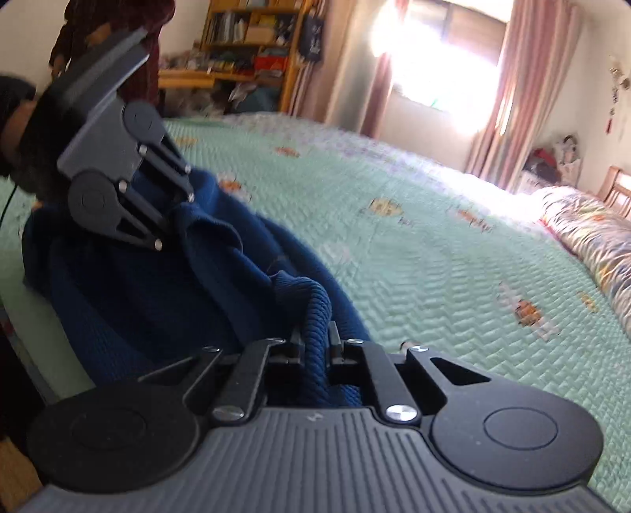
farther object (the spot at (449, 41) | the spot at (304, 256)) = spot at (449, 41)
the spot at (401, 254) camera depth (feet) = 1.5
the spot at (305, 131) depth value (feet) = 4.2
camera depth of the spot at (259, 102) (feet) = 6.9
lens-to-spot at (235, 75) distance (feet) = 6.3
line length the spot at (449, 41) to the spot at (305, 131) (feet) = 7.6
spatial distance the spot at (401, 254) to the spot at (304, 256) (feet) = 0.9
